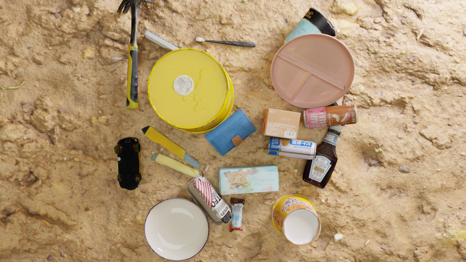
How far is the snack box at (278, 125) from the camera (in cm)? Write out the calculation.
Endpoints: (262, 121), (299, 126)
Physical span ≈ 10.8 cm
Apparent span = √((299 − 262)² + (126 − 121)²) = 37 px
Focal length ≈ 330 px
Depth = focal length × physical span / apparent span = 330 × 10.8 / 37 = 96.3 cm
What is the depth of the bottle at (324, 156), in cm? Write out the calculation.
Endpoints: (338, 125), (312, 184)
Physical span ≈ 19.4 cm
Apparent span = √((338 − 312)² + (184 − 125)²) = 64 px
Depth = focal length × physical span / apparent span = 330 × 19.4 / 64 = 100.0 cm
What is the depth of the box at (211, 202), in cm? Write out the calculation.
Endpoints: (191, 179), (228, 222)
Physical span ≈ 16.7 cm
Apparent span = √((228 − 191)² + (222 − 179)²) = 57 px
Depth = focal length × physical span / apparent span = 330 × 16.7 / 57 = 96.7 cm
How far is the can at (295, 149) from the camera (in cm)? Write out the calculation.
Endpoints: (268, 146), (316, 151)
Physical span ≈ 14.0 cm
Apparent span = √((316 − 268)² + (151 − 146)²) = 48 px
Depth = focal length × physical span / apparent span = 330 × 14.0 / 48 = 96.2 cm
